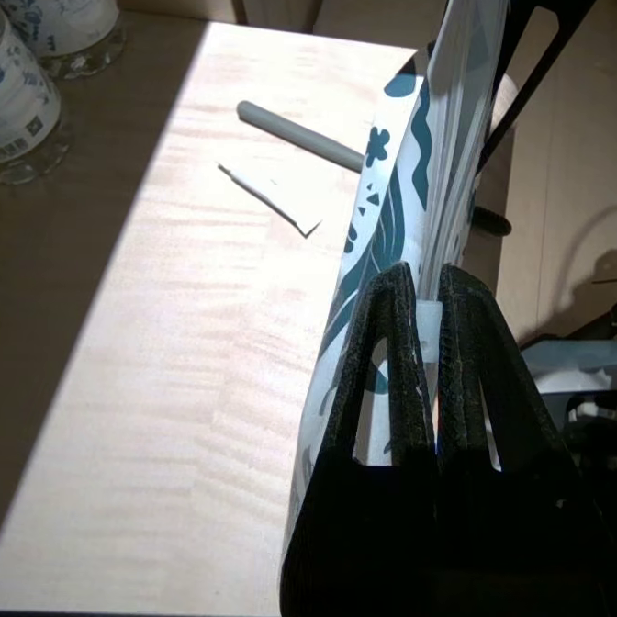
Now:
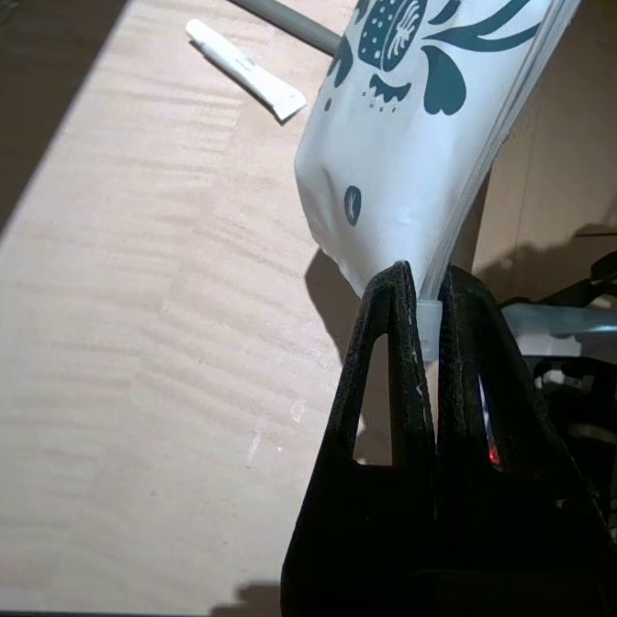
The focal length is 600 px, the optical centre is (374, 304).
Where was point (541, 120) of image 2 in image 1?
[554, 151]
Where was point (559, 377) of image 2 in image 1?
[593, 410]
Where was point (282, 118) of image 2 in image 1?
[305, 232]
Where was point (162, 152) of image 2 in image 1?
[202, 273]
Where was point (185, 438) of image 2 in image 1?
[241, 538]
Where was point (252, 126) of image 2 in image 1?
[279, 241]
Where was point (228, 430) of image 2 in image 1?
[278, 528]
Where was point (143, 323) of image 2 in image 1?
[197, 434]
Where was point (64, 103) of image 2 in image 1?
[114, 234]
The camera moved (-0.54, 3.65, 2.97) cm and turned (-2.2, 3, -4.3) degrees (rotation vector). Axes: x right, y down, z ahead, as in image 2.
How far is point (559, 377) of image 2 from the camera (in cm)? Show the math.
Same point in image 1: (593, 410)
Lens distortion: small
Corrected for the turn = (593, 410) rotated by (2.2, -3, 4.3) degrees = (549, 399)
Shift in y = 399 - 377 = 22 px
Pixels from centre = 399 - 304 = 95 px
Depth = (focal length · move down - pixels from centre · move ahead) / shift = (600 · 3.65 - 95 · 2.97) / 22 = (2190 - 282.15) / 22 = 1907.85 / 22 = 86.7 cm
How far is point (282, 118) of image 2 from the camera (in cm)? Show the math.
Same point in image 1: (305, 232)
Lens distortion: small
Corrected for the turn = (305, 232) rotated by (2.2, -3, 4.3) degrees = (279, 202)
Shift in y = 202 - 118 = 84 px
Pixels from centre = 202 - 304 = -102 px
Depth = (focal length · move down - pixels from centre · move ahead) / shift = (600 · 3.65 - (-102) · 2.97) / 84 = (2190 - (-302.94)) / 84 = 2492.94 / 84 = 29.7 cm
